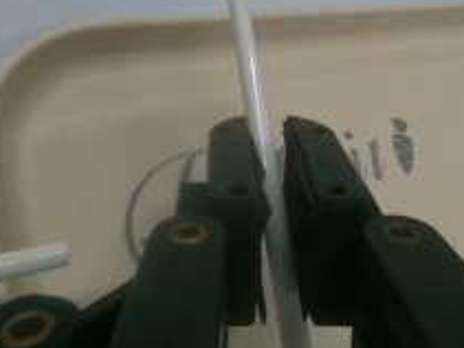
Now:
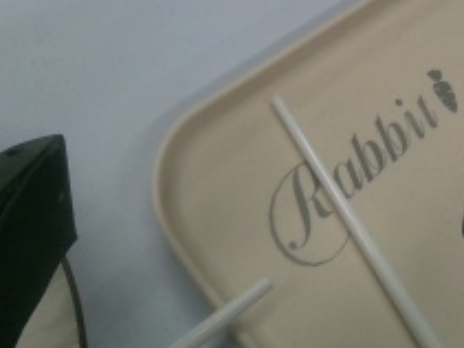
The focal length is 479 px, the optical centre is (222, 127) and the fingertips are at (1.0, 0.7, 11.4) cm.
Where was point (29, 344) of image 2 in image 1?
out of view
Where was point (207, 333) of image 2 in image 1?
out of view
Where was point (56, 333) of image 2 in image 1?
out of view
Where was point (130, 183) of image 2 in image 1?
out of view
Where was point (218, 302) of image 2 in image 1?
out of view
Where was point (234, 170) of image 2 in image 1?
[116, 121]
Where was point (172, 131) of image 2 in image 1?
[55, 33]
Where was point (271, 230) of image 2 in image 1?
[127, 212]
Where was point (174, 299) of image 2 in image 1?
out of view
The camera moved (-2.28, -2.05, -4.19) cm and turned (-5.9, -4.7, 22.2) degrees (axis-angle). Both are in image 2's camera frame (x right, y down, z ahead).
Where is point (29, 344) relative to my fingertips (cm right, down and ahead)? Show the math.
In image 1: out of view, so can't triangulate
Depth by eye ≈ 12.9 cm
Right of the camera = (x − centre x) × depth / focal length = (29 − 222) × 12.9 / 479 = -5.2 cm
Down from the camera = (y − centre y) × depth / focal length = (344 − 127) × 12.9 / 479 = 5.8 cm
From the fingertips = (right, down, depth) − fingertips = (-5.2, 5.8, 12.9) − (1.0, 0.7, 11.4) = (-6.2, 5.1, 1.5) cm
Between the fingers? no
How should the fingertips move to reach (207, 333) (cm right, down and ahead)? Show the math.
In image 1: out of view, so can't triangulate
Depth by eye ≈ 14.2 cm
Right of the camera = (x − centre x) × depth / focal length = (207 − 222) × 14.2 / 479 = -0.4 cm
Down from the camera = (y − centre y) × depth / focal length = (333 − 127) × 14.2 / 479 = 6.1 cm
From the fingertips = (right, down, depth) − fingertips = (-0.4, 6.1, 14.2) − (1.0, 0.7, 11.4) = (-1.4, 5.4, 2.8) cm
Between the fingers? no
